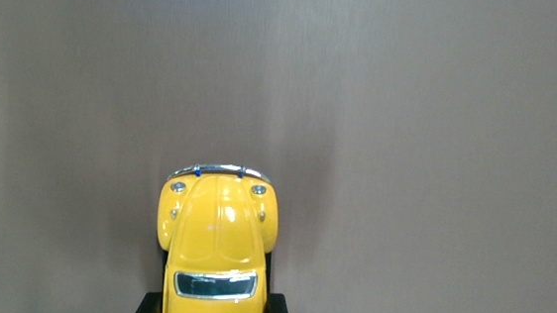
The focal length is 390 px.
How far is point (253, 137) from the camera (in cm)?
15.6
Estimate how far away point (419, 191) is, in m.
0.162
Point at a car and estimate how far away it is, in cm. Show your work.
Position in the image: (216, 229)
Endpoints: (164, 288), (268, 288)
Apparent span = 268 - 164 = 104 px
Actual span ~ 3.7 cm
Distance = focal length * actual span / apparent span = 390 * 3.7 / 104 = 13.9 cm
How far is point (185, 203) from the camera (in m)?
0.140
